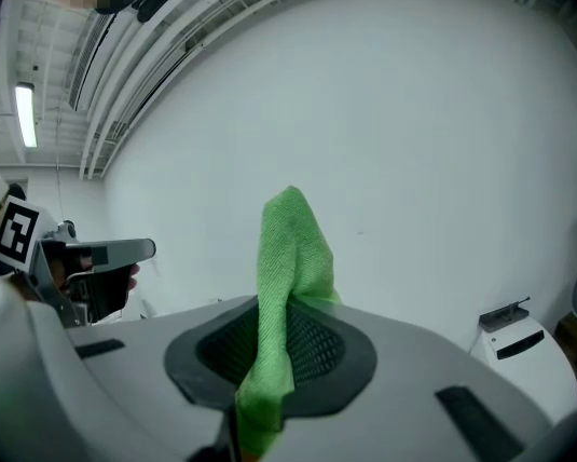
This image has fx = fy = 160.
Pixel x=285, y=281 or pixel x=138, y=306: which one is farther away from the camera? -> pixel x=138, y=306
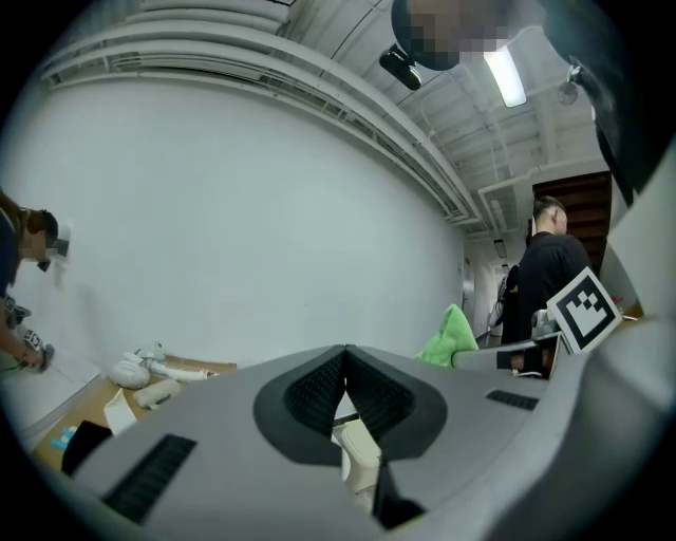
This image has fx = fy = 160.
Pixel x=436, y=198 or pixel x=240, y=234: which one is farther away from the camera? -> pixel x=436, y=198
